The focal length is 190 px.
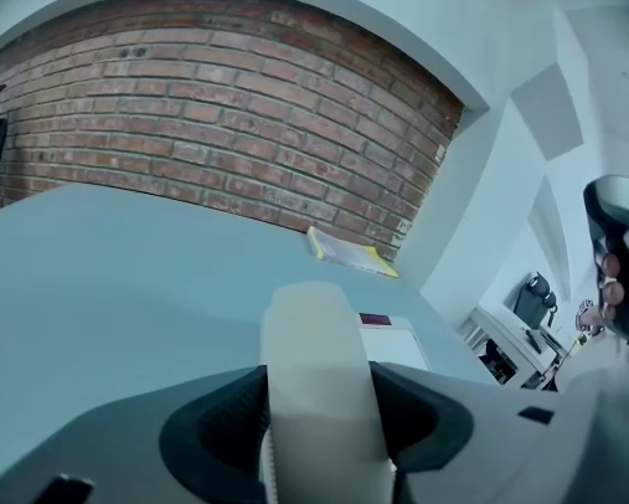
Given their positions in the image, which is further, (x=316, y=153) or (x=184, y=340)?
(x=316, y=153)

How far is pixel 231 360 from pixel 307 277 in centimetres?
22.2

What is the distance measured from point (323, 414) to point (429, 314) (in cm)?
44.5

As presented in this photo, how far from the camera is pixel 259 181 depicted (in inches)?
20.89

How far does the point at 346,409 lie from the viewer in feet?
0.209

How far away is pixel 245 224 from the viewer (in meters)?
0.505

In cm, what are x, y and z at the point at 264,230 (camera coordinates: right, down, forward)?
(-13.8, -6.2, 51.7)

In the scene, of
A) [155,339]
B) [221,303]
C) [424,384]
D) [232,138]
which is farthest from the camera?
[232,138]

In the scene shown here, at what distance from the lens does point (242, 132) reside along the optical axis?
46.6 centimetres

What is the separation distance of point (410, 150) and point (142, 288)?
30.10 inches

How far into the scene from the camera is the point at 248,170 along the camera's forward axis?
512 millimetres

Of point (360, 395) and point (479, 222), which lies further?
point (479, 222)

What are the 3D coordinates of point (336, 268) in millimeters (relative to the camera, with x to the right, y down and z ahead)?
(54, 40, 445)

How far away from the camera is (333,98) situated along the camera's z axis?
469 millimetres

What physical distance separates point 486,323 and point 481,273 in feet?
0.794

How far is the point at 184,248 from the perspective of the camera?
0.297 meters

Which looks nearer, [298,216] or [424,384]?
[424,384]

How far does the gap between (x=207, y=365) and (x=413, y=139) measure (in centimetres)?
76.9

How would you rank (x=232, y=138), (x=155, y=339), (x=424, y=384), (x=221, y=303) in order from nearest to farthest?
(x=424, y=384) < (x=155, y=339) < (x=221, y=303) < (x=232, y=138)

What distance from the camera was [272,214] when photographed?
22.69 inches

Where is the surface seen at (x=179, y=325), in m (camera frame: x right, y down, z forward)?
(-0.145, 0.076, 0.165)

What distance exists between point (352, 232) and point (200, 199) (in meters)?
0.505

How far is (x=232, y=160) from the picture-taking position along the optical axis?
0.492 meters
